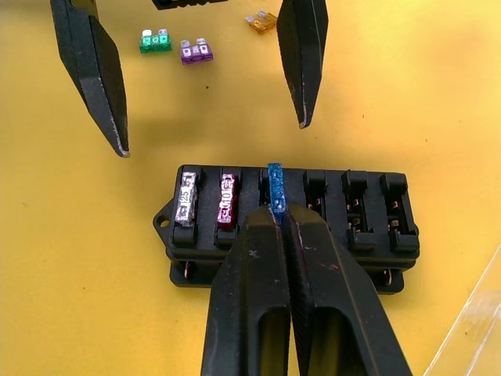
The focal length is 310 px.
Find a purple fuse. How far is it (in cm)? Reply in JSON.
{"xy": [197, 54], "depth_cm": 18.4}
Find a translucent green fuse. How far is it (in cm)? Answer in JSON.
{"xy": [152, 43], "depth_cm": 18.9}
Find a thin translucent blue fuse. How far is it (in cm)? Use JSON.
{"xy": [277, 192], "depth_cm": 10.6}
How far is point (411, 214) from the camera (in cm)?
12.0
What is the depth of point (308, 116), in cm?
12.8
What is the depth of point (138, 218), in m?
0.139
